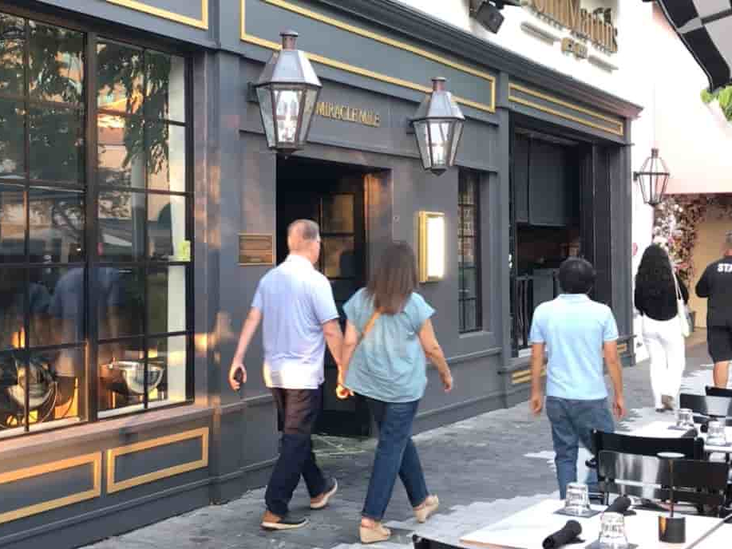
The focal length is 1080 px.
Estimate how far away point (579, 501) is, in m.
4.219
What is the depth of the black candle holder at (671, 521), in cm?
377.5
